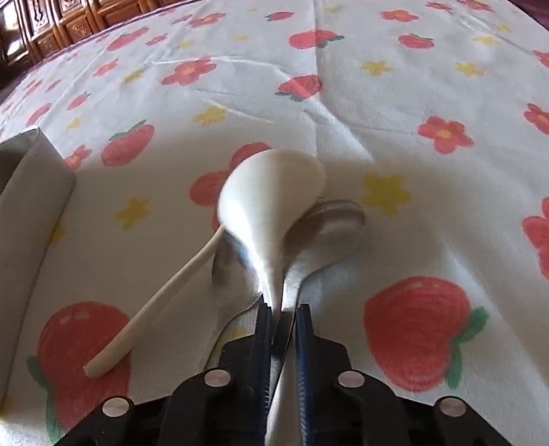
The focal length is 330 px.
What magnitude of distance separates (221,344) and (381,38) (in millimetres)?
293

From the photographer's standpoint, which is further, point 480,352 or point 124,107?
point 124,107

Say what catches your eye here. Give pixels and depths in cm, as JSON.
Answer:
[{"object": "glossy white ladle-shaped spoon", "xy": [272, 200], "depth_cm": 13.7}, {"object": "slim cream spoon", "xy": [158, 307], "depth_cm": 14.2}, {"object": "white tablecloth", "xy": [445, 51], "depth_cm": 23.9}]

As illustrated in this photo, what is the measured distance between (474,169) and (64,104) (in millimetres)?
447

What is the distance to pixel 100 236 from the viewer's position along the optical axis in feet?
0.609

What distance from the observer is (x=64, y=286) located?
6.66 inches

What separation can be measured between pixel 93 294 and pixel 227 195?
9.7cm

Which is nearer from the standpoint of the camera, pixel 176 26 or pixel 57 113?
pixel 57 113

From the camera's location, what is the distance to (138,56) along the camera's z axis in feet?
1.195

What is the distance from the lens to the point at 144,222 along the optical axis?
184 millimetres

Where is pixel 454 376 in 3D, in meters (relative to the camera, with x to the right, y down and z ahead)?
(0.070, 0.060, 0.104)

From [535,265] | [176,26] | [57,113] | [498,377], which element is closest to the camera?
[498,377]

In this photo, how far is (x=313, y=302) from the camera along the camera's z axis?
13.5 centimetres

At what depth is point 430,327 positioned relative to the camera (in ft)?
0.387

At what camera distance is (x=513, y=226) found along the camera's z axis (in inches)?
5.26

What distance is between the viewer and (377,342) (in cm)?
12.0

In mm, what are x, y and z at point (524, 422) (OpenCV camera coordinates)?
(99, 78, 83)

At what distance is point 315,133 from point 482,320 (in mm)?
143
